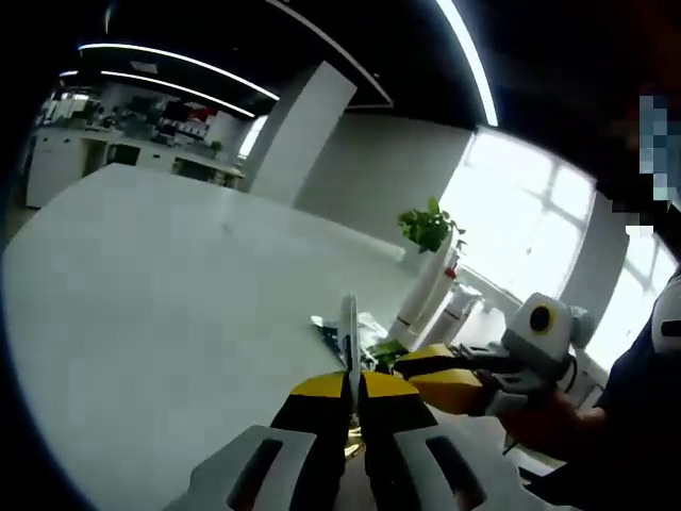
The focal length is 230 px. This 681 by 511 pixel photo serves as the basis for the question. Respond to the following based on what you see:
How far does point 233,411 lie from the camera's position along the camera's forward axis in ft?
0.383

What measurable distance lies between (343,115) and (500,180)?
277.2 cm

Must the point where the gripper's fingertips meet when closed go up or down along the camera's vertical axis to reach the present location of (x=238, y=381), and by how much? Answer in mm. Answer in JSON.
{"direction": "down", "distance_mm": 37}

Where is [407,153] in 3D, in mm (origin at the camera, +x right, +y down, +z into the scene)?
(716, -1465, 2563)

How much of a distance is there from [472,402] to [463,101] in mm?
3179

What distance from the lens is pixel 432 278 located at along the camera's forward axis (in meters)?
0.302

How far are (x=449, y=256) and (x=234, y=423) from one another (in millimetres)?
310

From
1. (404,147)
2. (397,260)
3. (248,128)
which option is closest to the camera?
(397,260)

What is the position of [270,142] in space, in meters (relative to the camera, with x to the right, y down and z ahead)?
(-0.952, -1.496, 2.253)

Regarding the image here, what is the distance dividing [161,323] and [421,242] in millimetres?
984

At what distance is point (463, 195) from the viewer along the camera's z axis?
220.7cm

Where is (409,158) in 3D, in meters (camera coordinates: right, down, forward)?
(0.733, -1.392, 2.544)

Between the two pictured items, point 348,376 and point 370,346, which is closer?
point 348,376

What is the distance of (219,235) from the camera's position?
1.218 ft

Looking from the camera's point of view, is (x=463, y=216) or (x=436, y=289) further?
(x=463, y=216)

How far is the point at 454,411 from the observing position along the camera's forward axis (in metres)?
0.122

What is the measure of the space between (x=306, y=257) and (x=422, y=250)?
0.629 meters

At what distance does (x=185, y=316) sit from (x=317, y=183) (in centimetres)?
349.9

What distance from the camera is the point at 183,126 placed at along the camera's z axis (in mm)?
3273

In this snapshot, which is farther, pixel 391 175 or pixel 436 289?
pixel 391 175

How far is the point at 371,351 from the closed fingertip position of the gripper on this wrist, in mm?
151

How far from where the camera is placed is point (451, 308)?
0.283 meters

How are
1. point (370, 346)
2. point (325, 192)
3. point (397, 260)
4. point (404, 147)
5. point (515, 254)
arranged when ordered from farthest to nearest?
point (325, 192), point (404, 147), point (515, 254), point (397, 260), point (370, 346)

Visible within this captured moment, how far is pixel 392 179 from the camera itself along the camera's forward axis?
265.6 centimetres

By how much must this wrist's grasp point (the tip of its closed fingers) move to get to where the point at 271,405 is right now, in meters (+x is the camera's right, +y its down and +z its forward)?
(-0.057, 0.052, 0.015)

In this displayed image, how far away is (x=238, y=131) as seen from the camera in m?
4.609

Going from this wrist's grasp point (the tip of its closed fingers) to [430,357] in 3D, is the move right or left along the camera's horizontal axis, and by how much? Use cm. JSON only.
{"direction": "right", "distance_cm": 6.0}
